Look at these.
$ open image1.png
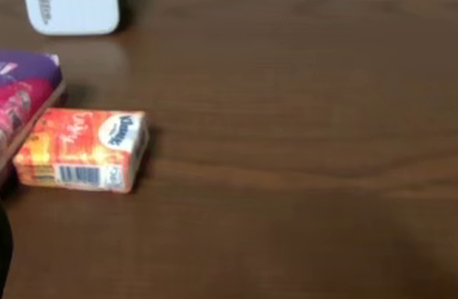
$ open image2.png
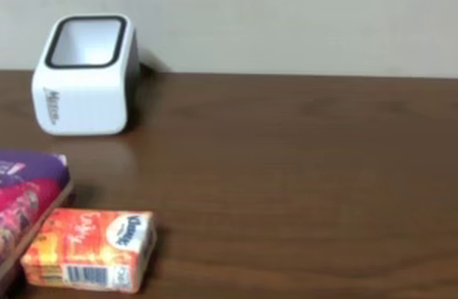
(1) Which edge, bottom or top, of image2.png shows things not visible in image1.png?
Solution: top
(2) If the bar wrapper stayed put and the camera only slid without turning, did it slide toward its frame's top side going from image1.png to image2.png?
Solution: yes
